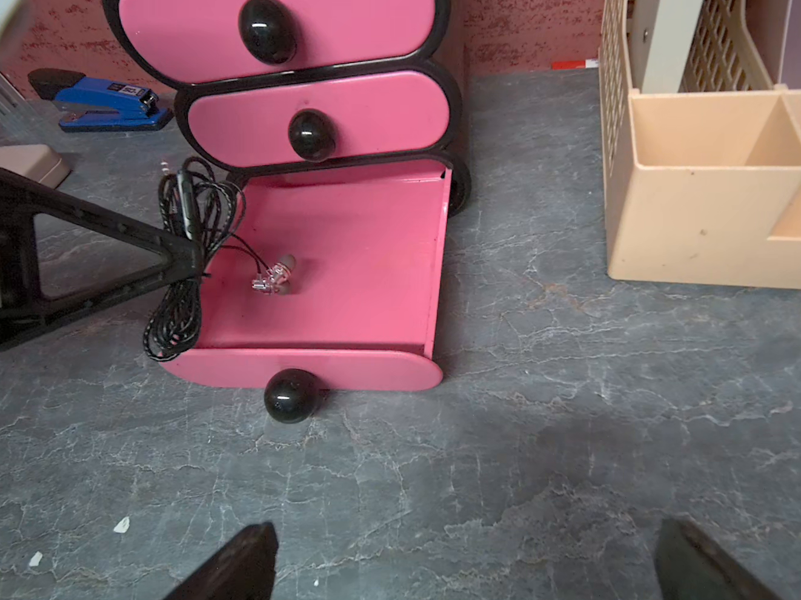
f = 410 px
Aligning the fingers with the drawer at pixel <365, 8>, as seen in the wrist camera, takes a vertical move of 0.128 m up.
Lining my fingers up with the black knob at pixel <268, 28> takes a sideways move of 0.102 m to the left.
In the gripper frame, the vertical correction needed to align with the black knob at pixel <268, 28> is 0.117 m up.
